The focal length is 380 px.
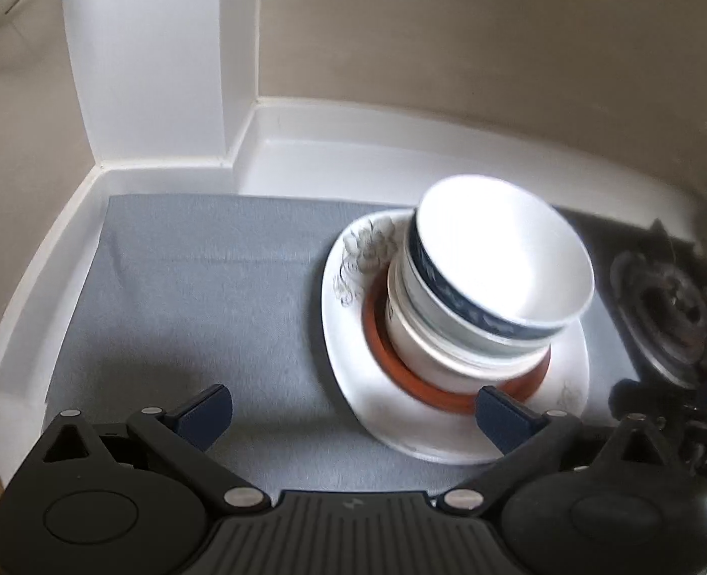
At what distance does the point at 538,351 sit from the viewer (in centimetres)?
20.3

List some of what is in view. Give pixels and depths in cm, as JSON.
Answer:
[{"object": "top bowl", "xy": [508, 264], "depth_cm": 23.0}, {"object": "grey woven mat", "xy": [191, 294], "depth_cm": 27.9}, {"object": "orange-brown round saucer", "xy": [417, 385], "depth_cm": 22.9}]

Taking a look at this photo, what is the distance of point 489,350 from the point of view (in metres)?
0.19

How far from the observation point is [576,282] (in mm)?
200

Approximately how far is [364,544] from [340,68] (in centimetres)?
46.7

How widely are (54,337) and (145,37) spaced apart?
0.870ft

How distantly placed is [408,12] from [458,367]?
1.269 feet

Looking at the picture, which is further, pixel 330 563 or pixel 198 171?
pixel 198 171

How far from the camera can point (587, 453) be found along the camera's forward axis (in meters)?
0.08

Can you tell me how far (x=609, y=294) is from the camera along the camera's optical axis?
0.35 metres

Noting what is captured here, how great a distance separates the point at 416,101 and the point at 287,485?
444mm

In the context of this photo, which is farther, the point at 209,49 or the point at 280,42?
the point at 280,42

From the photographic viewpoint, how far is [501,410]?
0.12 meters

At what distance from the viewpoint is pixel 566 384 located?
23.8 cm

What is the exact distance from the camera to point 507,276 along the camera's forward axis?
0.745 feet

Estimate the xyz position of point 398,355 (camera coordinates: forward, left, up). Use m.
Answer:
(0.238, -0.029, -0.043)

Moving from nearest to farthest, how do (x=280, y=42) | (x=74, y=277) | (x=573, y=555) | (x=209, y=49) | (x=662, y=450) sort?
(x=573, y=555) < (x=662, y=450) < (x=209, y=49) < (x=74, y=277) < (x=280, y=42)

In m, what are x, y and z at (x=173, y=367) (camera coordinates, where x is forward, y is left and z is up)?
(0.240, 0.127, -0.056)
